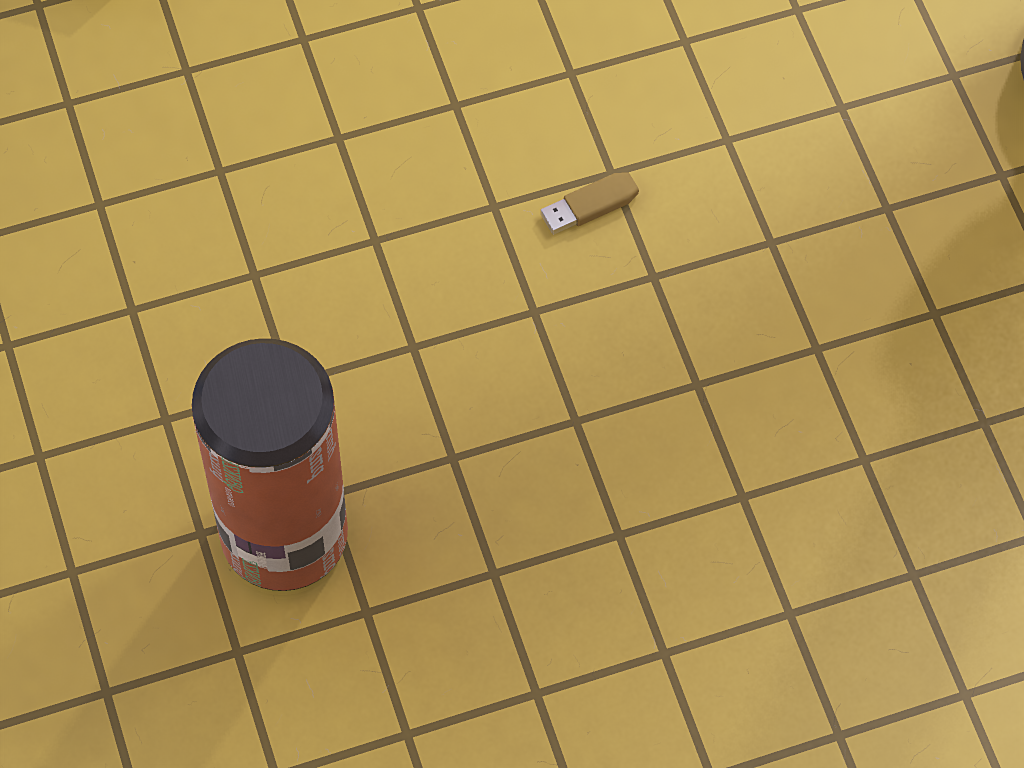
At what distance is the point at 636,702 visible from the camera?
3.566ft

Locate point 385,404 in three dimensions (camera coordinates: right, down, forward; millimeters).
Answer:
(-54, 9, 1143)

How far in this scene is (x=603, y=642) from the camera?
1098 mm

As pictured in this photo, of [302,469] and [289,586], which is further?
[289,586]

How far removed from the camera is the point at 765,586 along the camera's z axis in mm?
1110

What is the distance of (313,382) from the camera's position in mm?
999

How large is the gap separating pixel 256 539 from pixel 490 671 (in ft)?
0.375

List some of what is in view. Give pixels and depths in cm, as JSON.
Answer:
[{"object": "can", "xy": [272, 462], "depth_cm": 98.8}]

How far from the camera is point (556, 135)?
3.946 feet

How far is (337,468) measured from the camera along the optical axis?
1041 mm

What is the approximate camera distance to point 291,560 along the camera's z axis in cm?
107.3

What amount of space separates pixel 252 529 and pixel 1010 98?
413 mm

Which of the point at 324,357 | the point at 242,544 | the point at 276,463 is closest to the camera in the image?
the point at 276,463

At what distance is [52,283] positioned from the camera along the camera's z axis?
1167 mm

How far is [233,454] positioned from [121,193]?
238mm

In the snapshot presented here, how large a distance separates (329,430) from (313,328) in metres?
0.164

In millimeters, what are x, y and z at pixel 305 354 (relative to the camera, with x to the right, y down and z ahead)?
(-78, -11, 1006)
